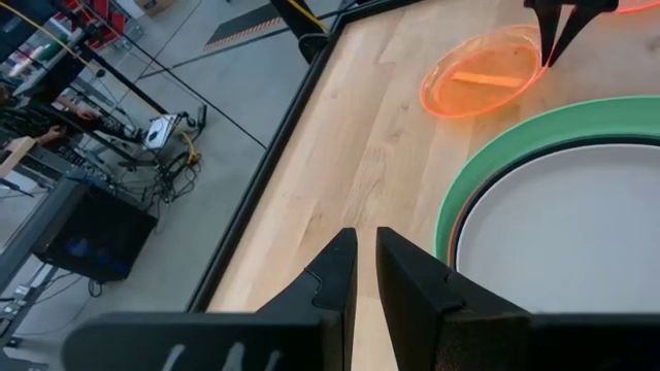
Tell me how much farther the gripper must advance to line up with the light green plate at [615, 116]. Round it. Looks like 19 cm.
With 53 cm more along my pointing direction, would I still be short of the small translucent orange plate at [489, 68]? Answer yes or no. no
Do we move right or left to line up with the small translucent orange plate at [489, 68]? That's right.
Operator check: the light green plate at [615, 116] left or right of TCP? My answer: right.
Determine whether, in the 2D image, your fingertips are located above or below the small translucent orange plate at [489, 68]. In the 2D image, the fingertips are below the small translucent orange plate at [489, 68].
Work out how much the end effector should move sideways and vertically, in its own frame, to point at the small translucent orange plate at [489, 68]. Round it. Move 20 cm to the right and 6 cm up.
